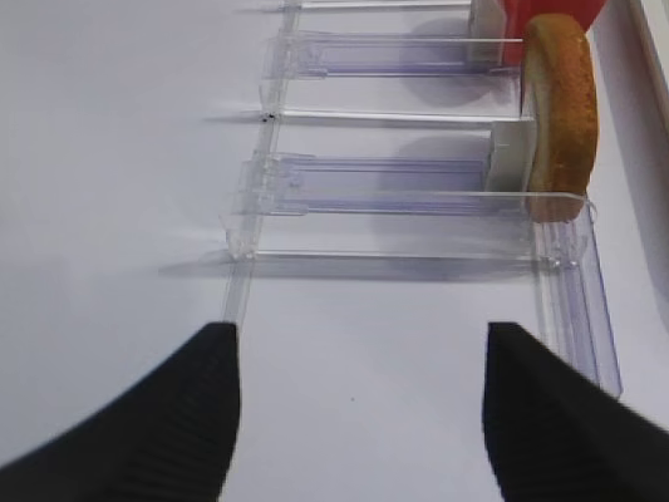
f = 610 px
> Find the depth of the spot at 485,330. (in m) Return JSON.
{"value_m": 0.30}
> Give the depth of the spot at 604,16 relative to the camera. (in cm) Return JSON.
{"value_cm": 41}
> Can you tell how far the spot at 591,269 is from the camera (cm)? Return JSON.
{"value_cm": 31}
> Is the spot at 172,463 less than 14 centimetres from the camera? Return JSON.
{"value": true}
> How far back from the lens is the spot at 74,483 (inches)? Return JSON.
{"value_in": 3}
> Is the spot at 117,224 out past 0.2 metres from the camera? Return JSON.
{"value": true}
